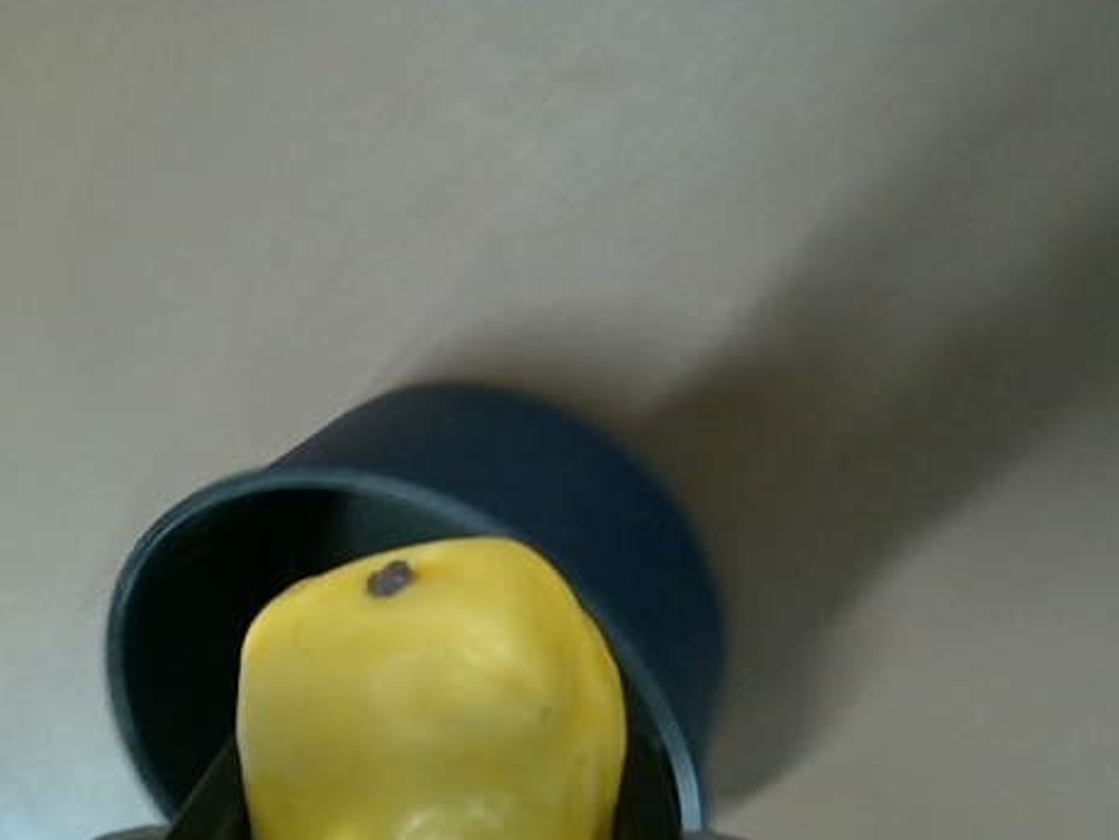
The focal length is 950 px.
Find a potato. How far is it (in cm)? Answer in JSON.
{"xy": [431, 775], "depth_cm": 12.4}
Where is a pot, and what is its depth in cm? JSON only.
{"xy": [529, 483], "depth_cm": 23.8}
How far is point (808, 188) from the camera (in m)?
0.239
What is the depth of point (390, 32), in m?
0.265
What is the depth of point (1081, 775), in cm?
26.7
